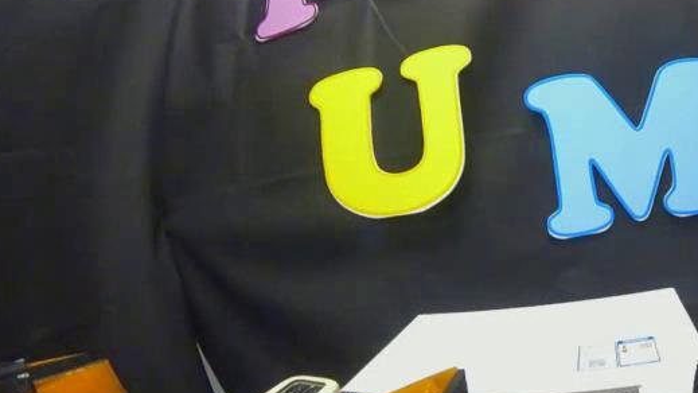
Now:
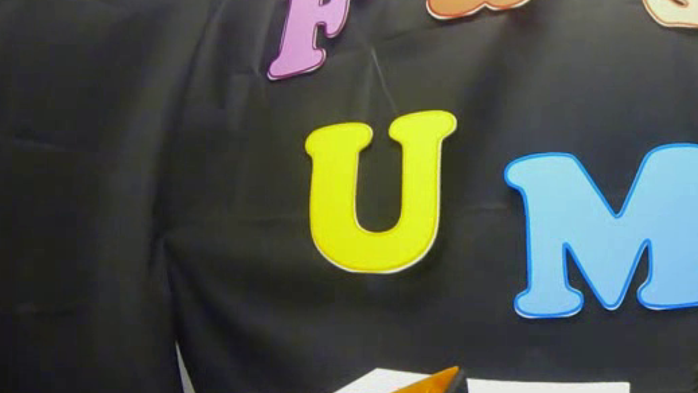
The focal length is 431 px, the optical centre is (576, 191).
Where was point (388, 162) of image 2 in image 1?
[402, 101]
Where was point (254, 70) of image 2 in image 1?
[240, 36]
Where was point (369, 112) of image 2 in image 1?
[375, 56]
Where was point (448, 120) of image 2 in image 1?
[462, 53]
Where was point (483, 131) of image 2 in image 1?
[495, 62]
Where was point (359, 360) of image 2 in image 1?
[396, 310]
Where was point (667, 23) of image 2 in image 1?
out of view
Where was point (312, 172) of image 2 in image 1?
[321, 124]
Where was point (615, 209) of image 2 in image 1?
[634, 122]
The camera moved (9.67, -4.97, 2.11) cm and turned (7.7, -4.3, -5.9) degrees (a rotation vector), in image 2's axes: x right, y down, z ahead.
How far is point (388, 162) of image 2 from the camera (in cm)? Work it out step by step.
Match in image 1: (402, 101)
Lens distortion: too large to triangulate
Depth by eye ≈ 69.3 cm
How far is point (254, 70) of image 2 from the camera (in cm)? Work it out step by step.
Match in image 1: (240, 36)
Lens distortion: too large to triangulate
Depth by eye ≈ 73.3 cm
